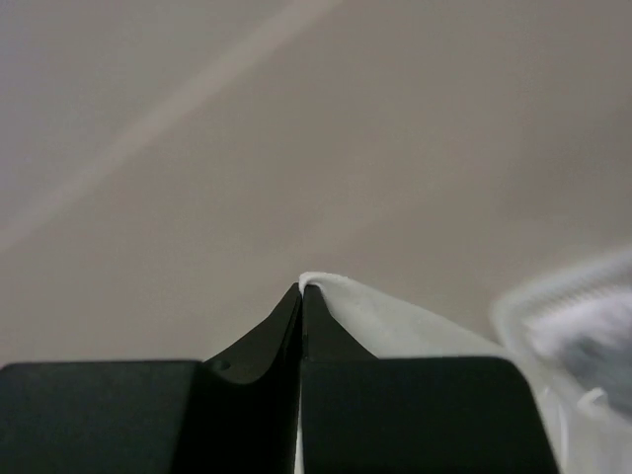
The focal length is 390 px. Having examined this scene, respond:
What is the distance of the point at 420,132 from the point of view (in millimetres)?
411

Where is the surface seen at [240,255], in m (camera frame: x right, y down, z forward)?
(-0.103, 0.020, 0.517)

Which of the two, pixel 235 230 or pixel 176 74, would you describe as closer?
pixel 176 74

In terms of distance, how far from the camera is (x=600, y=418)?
45.2 centimetres

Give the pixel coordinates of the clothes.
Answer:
[405,326]

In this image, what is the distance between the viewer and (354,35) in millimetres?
361

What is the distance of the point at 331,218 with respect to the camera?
0.48 metres

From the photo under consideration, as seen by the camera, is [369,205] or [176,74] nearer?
[176,74]

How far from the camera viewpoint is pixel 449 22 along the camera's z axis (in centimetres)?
35.0

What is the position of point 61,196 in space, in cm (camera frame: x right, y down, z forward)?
(-32.5, -5.7, 48.9)

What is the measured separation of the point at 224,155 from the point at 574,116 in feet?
1.22

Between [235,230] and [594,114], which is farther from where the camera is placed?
[235,230]

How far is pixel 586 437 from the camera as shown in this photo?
43.8 cm

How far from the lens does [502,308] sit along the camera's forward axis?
53.0 centimetres

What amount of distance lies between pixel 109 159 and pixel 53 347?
1.290ft

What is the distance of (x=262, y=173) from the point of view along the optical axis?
1.469ft

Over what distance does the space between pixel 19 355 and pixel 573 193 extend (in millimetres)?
887

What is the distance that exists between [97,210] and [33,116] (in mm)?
126
